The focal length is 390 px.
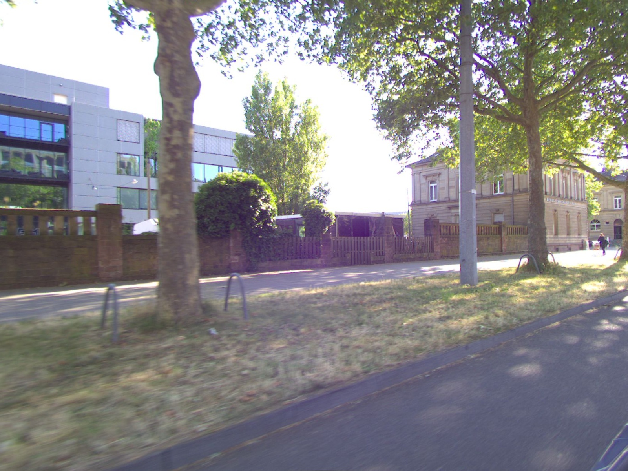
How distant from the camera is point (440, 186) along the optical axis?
41132 millimetres

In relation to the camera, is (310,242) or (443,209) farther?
(443,209)

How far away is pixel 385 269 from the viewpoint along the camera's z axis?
16977 mm

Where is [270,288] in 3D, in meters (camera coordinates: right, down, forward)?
(-1.25, 1.47, 11.22)

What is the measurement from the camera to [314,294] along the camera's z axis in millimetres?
9320

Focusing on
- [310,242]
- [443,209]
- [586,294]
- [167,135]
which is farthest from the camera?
[443,209]

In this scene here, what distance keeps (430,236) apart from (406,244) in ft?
8.52

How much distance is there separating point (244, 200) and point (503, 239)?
75.4 ft

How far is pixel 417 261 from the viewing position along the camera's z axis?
2190 cm

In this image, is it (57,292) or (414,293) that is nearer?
(414,293)

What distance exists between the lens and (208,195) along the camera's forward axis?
15.4m

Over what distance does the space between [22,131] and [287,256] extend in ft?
132

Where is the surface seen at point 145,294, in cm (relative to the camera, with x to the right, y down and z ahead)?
(-253, 84, 593)

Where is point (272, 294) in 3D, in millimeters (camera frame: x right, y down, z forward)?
(-1005, 1377, 9477)

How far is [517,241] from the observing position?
1268 inches

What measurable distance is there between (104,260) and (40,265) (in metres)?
1.71

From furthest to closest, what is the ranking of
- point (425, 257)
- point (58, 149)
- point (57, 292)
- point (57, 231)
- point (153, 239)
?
point (58, 149) → point (425, 257) → point (153, 239) → point (57, 231) → point (57, 292)

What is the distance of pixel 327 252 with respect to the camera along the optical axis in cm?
1910

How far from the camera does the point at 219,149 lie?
52.7 meters

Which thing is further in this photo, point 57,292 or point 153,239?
point 153,239

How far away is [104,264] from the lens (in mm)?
13077

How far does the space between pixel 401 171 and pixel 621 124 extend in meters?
9.87

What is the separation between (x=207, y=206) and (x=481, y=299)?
1100cm
